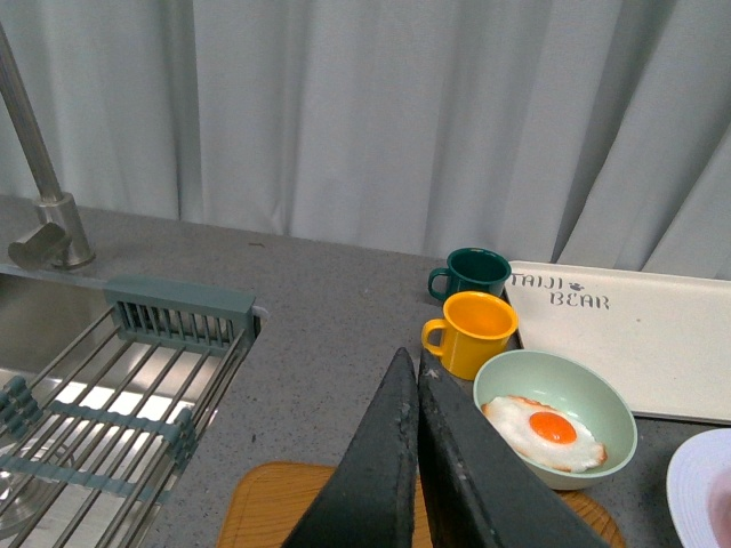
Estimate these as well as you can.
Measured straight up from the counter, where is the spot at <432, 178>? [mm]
About 121 mm
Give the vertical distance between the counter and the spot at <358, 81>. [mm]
About 238 mm
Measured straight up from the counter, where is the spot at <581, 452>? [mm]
About 24 mm
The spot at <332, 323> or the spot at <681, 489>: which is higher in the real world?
The spot at <681, 489>
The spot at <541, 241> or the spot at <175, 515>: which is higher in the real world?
The spot at <541, 241>
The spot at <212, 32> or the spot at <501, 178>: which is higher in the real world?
The spot at <212, 32>
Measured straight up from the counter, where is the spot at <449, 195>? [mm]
About 99 mm
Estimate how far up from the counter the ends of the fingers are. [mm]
About 275 mm
